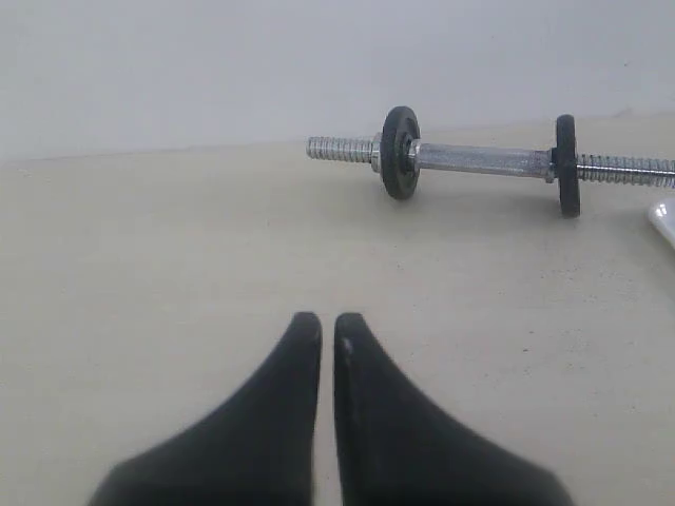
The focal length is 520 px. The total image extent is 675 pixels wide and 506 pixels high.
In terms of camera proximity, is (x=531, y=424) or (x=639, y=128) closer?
(x=531, y=424)

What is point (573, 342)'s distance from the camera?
1.038 feet

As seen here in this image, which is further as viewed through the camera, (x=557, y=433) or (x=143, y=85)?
(x=143, y=85)

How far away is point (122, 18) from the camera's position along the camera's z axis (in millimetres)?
558

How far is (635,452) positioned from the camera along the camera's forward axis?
253mm

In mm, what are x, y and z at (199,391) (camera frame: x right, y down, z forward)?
(-81, 97, 313)

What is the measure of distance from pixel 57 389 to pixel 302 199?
264mm

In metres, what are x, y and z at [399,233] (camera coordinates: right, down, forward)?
(0.054, 0.003, 0.439)

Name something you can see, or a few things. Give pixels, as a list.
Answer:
- dumbbell bar (481, 160)

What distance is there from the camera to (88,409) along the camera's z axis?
1.019ft

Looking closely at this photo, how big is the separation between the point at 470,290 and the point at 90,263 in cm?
31.7

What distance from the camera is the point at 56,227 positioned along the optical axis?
1.674ft

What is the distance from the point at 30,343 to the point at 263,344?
0.551 feet

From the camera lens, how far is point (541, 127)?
0.60m

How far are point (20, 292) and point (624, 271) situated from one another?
460 mm

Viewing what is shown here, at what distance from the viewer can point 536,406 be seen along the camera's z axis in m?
0.28

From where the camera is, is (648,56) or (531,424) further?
(648,56)

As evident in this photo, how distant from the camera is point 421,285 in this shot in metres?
0.38
